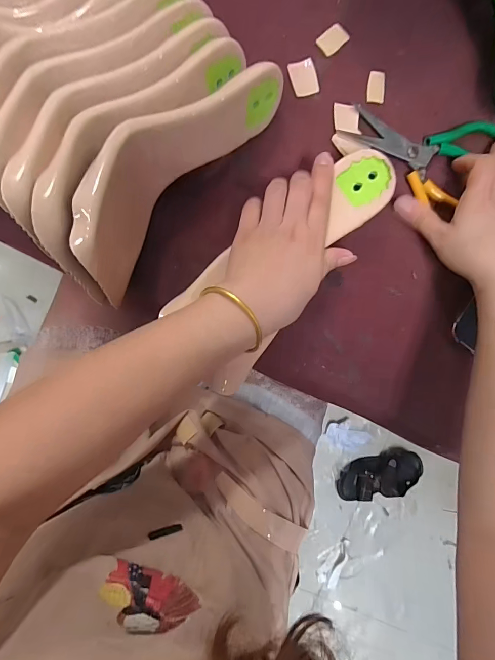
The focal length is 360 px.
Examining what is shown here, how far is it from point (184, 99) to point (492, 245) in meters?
0.28

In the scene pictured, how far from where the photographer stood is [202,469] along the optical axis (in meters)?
0.39

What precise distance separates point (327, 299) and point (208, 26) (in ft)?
0.80

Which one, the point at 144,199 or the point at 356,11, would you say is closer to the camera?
the point at 144,199

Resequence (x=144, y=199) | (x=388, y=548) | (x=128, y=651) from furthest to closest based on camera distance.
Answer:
1. (x=388, y=548)
2. (x=144, y=199)
3. (x=128, y=651)

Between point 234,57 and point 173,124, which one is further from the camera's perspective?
point 234,57

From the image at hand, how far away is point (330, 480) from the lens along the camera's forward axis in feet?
3.45

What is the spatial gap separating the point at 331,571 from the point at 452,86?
3.866ft

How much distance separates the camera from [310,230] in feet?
0.95

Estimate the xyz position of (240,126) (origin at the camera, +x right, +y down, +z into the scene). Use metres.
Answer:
(-0.006, -0.174, 0.308)

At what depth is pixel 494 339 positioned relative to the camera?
0.29 meters

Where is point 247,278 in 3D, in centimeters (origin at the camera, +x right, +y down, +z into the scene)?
(0.0, -3.7, 26.2)

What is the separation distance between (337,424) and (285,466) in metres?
0.71

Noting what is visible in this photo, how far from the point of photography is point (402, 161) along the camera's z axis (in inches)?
13.92

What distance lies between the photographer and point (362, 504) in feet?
3.56

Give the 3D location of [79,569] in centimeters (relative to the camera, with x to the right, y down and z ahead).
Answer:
(-11.6, 16.5, 24.8)

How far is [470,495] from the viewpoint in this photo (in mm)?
261

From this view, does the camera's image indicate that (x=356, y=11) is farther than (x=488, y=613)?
Yes

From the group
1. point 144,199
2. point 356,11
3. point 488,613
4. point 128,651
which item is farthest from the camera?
point 356,11

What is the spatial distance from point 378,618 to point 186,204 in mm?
1263

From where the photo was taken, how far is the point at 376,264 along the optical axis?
0.35m

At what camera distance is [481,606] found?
22.3 centimetres

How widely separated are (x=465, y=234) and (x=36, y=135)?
0.34 metres
